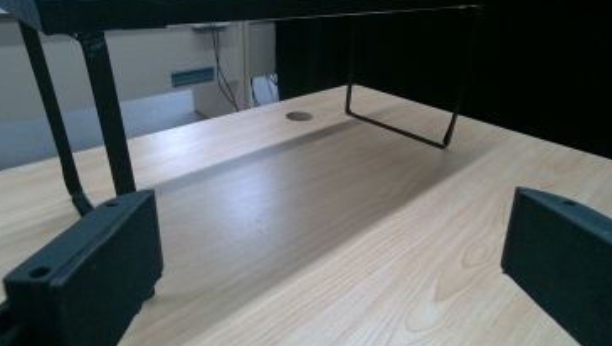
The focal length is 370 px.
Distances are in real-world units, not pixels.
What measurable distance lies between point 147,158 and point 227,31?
1.451 meters

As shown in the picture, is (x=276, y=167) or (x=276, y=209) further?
(x=276, y=167)

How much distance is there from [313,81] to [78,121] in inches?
55.06

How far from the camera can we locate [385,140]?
0.753 meters

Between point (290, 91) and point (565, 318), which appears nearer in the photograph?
point (565, 318)

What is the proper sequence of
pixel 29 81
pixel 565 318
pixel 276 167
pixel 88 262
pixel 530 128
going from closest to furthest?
pixel 88 262
pixel 565 318
pixel 276 167
pixel 530 128
pixel 29 81

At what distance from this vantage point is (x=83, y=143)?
81.15 inches

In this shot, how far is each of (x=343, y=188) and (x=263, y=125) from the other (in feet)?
1.010

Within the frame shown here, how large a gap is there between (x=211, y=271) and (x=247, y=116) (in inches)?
20.16

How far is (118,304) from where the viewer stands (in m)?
0.070

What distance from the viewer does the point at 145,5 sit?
23.3cm

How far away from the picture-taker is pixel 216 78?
1.983 meters

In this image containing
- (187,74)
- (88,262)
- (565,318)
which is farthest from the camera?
(187,74)

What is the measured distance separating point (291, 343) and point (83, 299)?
11.69 inches

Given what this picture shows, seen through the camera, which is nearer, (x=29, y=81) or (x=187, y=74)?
(x=29, y=81)

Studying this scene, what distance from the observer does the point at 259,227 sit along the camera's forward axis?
476 mm

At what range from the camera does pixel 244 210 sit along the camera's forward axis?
1.667 ft

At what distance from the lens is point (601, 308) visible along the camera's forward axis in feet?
0.241

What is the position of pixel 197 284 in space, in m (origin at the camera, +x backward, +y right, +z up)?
(-0.379, -0.115, -0.118)

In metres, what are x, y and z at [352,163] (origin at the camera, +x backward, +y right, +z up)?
(-0.652, 0.081, 0.016)

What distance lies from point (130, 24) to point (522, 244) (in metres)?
0.245

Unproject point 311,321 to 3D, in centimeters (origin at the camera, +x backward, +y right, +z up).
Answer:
(-34.6, 0.5, -14.2)

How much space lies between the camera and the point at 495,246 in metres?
0.463
